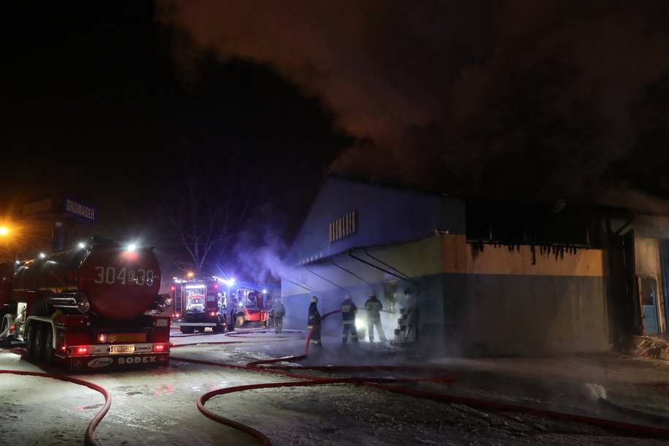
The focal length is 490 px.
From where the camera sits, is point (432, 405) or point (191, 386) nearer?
point (432, 405)

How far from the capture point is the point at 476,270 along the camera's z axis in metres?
13.0

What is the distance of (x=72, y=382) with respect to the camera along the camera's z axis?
319 inches

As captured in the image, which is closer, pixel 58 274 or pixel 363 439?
pixel 363 439

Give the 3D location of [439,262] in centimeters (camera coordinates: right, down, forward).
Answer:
(276, 103, 1282)

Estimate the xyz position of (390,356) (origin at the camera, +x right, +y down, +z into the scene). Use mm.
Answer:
(1440, 3458, 12602)

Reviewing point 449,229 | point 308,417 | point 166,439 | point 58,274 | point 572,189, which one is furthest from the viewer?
point 572,189

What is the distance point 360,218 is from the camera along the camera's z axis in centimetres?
1889

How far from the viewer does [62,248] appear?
1324 centimetres

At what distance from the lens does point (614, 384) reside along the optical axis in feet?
27.3

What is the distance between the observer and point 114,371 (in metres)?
9.62

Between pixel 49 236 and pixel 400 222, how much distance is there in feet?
38.1

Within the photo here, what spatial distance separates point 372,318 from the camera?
46.6 ft

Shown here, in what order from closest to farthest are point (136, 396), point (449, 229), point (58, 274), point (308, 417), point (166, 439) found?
point (166, 439), point (308, 417), point (136, 396), point (58, 274), point (449, 229)

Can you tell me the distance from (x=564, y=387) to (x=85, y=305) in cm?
866

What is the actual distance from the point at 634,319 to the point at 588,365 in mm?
3765

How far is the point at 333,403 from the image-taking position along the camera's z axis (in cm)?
668

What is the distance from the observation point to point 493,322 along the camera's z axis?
1288cm

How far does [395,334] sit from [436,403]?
25.8 feet

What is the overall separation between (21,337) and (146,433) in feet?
34.5

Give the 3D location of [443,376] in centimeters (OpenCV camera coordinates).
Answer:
(197, 278, 879)

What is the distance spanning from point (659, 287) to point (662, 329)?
1.19 m

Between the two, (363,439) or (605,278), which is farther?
(605,278)
